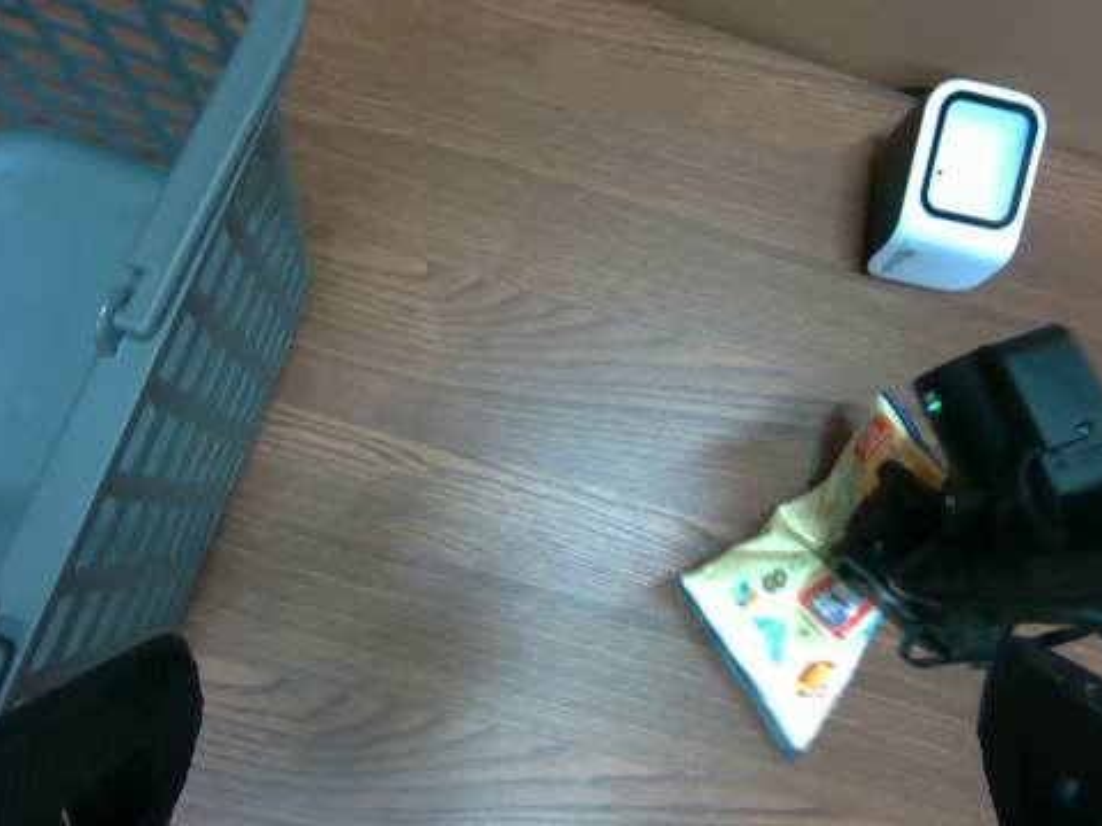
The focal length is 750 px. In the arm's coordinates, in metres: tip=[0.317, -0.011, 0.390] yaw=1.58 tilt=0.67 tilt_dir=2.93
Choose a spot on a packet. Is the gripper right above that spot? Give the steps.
Packet: at (790, 622)
Where the gripper would land: (469, 585)
Offset right in the picture ≈ 0.202 m
Offset up in the picture ≈ -0.022 m
Picture right, in the arm's axes = (cos(yaw), sin(yaw)) = (cos(1.58), sin(1.58)) = (-0.009, 1.000)
Picture up, in the arm's axes = (-sin(yaw), cos(yaw)) = (-1.000, -0.009)
Move = offset right × picture right + offset up × picture up = 0.202 × (-0.009, 1.000) + (-0.022) × (-1.000, -0.009) = (0.020, 0.202) m
New position = tip + move = (0.317, -0.011) + (0.020, 0.202) = (0.337, 0.191) m
Length of the move = √(0.020² + 0.202²) = 0.203 m
Lined up (within 0.02 m)? 0.203 ≥ 0.02, so no
